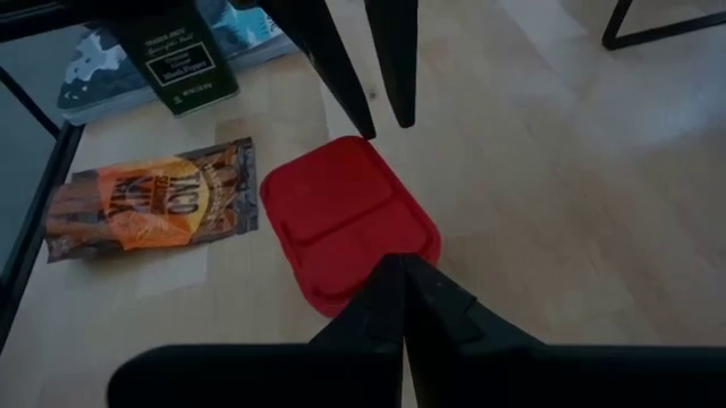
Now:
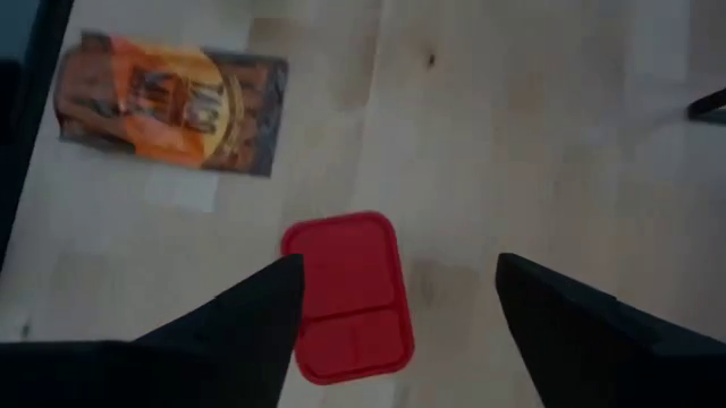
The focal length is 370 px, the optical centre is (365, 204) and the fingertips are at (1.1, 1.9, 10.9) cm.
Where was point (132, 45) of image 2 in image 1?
[115, 169]
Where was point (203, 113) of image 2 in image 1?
[184, 198]
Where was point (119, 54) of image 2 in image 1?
[104, 177]
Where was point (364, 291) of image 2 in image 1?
[358, 196]
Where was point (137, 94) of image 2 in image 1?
[121, 198]
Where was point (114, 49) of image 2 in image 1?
[99, 175]
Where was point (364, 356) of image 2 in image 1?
[382, 254]
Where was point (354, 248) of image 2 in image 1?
[336, 167]
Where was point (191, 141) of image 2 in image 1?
[176, 222]
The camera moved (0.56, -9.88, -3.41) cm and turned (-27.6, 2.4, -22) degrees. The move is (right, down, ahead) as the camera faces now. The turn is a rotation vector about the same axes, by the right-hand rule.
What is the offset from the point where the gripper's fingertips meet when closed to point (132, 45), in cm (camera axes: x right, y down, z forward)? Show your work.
In image 1: (115, 169)
Lens distortion: small
Corrected for the turn = (115, 169) rotated by (27.6, -2.4, 22) degrees = (101, -174)
Parallax in y = -174 - 45 = -219 px
Pixels from centre = -174 - 204 = -378 px
Depth = (focal length * move down - pixels from centre * move ahead) / parallax = (370 * (-9.88) - (-378) * (-3.41)) / (-219) = (-3655.6 - 1288.98) / (-219) = -4944.58 / (-219) = 22.6 cm
Right of the camera ≈ -14.4 cm
Down from the camera ≈ -9.8 cm
From the fingertips = (right, down, depth) - fingertips = (-14.4, -9.8, 22.6) - (1.1, 1.9, 10.9) = (-15.5, -11.7, 11.7) cm
Is that point where the fingertips would close? no
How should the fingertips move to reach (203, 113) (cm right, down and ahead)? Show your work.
In image 1: (184, 198)
Lens distortion: small
Corrected for the turn = (184, 198) rotated by (27.6, -2.4, 22) degrees = (185, -88)
Parallax in y = -88 - 113 = -201 px
Pixels from centre = -88 - 204 = -292 px
Depth = (focal length * move down - pixels from centre * move ahead) / parallax = (370 * (-9.88) - (-292) * (-3.41)) / (-201) = (-3655.6 - 995.72) / (-201) = -4651.32 / (-201) = 23.1 cm
Right of the camera = (x - centre x) * depth / focal length = (203 - 365) * 23.1 / 370 = -10.1 cm
Down from the camera = (y - centre y) * depth / focal length = (113 - 204) * 23.1 / 370 = -5.7 cm
From the fingertips = (right, down, depth) - fingertips = (-10.1, -5.7, 23.1) - (1.1, 1.9, 10.9) = (-11.2, -7.6, 12.2) cm
Is that point where the fingertips would close? no
